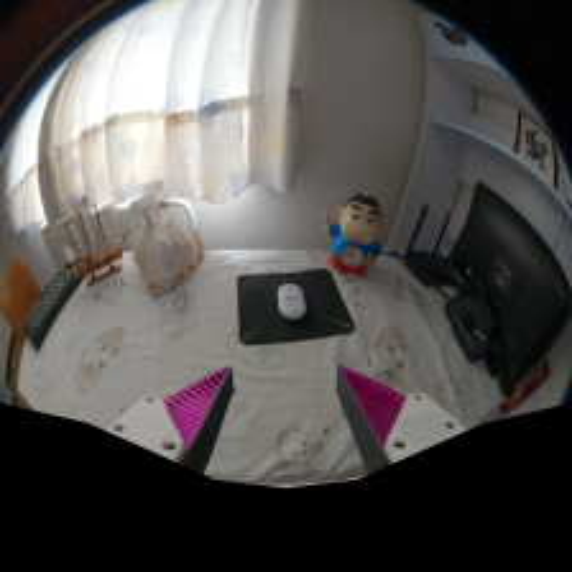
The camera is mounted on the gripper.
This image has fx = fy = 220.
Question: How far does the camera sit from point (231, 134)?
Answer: ~50.0cm.

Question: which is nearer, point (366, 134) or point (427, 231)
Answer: Point (366, 134).

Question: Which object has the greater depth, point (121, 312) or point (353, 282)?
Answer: Point (353, 282).

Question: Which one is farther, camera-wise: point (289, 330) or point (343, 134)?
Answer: Point (343, 134).

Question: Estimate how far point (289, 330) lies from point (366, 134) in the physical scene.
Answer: ~71.6cm.

